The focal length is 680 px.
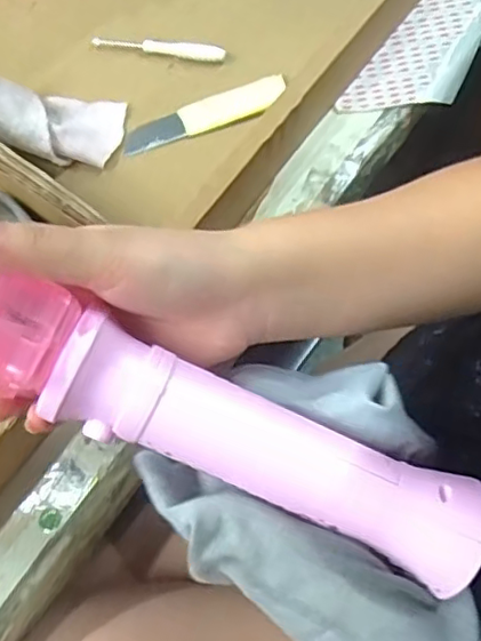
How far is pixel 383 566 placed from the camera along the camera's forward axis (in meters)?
0.282

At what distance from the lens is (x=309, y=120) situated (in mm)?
387

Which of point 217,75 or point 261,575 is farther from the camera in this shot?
point 217,75

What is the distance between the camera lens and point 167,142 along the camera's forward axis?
406mm

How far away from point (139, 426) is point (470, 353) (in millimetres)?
220

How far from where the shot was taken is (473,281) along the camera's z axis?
331 millimetres

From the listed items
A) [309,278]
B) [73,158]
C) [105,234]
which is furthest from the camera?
[73,158]

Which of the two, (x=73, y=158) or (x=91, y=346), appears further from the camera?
(x=73, y=158)

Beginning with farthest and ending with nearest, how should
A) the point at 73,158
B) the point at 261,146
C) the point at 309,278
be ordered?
the point at 73,158 > the point at 261,146 > the point at 309,278

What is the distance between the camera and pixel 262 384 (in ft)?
1.017

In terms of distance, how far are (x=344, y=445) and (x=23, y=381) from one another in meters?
0.131

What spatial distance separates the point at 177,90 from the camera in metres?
0.418

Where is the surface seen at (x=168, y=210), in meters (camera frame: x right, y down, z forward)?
(-0.042, -0.064, 0.397)

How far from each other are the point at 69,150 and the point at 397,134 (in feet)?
0.669

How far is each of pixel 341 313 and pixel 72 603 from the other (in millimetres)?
244

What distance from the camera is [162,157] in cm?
40.5

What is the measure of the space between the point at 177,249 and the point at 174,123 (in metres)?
0.169

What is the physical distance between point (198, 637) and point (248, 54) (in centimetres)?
34.1

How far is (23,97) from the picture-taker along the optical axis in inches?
15.61

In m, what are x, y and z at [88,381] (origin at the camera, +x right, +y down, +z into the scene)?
(-0.056, 0.022, 0.254)

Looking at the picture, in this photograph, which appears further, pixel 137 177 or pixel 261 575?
pixel 137 177

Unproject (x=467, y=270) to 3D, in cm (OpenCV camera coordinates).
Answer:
(10.9, -2.4, 32.6)

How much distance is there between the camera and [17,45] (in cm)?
43.3
